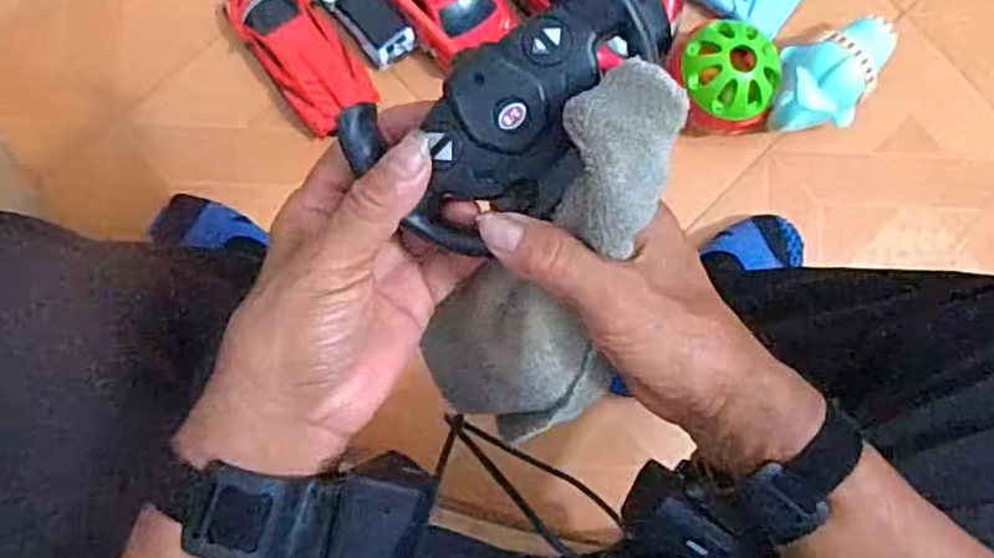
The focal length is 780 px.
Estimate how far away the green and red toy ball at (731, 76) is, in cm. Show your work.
Edge pixels: (724, 19), (724, 134)
Actual size: about 12.2 cm
Apparent size = 134 - 19 = 115 px
Depth = focal length * actual size / apparent size = 780 * 12.2 / 115 = 82.7 cm
